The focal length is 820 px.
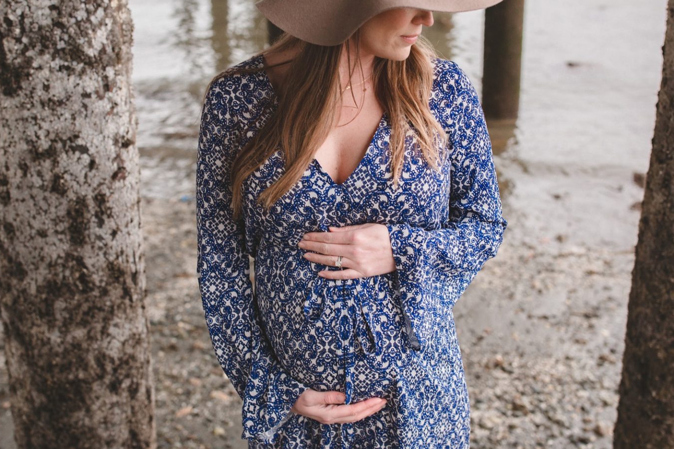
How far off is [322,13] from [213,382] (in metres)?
2.50

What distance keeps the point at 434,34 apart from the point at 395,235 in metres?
10.1

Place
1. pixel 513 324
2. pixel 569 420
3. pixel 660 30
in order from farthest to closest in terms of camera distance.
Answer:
pixel 660 30
pixel 513 324
pixel 569 420

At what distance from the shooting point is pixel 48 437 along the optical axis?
2249mm

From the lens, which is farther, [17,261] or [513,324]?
[513,324]

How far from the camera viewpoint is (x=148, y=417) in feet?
7.66

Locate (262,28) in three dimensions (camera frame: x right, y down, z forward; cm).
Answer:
(-111, -295, 1226)

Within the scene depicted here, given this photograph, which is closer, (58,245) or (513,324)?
(58,245)

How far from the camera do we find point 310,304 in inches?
74.3

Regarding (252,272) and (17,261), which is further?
(252,272)

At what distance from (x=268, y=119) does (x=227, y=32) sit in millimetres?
11009

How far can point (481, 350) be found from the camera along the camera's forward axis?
4171 mm

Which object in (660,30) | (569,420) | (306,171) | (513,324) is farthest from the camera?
(660,30)

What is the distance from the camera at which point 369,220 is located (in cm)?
191

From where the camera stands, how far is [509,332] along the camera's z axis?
4315 mm

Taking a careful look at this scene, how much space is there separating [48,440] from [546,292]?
3.17 metres

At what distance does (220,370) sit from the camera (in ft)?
13.0

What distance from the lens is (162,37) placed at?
41.4ft

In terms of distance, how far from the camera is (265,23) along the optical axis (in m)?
11.7

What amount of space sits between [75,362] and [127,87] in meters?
0.73

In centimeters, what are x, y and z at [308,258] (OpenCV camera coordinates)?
(-6, 8, 189)

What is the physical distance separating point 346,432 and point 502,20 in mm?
5638

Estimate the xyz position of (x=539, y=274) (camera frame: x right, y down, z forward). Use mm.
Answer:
(1207, 300, 4933)
